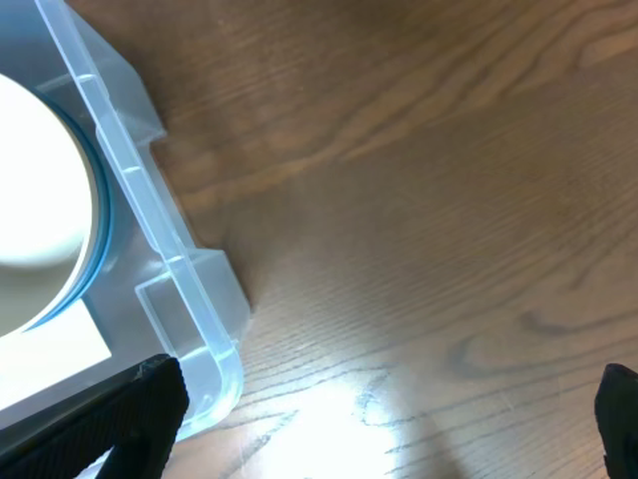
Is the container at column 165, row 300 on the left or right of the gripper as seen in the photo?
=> left
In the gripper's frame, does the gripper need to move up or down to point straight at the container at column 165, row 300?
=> down
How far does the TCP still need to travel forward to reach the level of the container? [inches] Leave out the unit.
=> 9
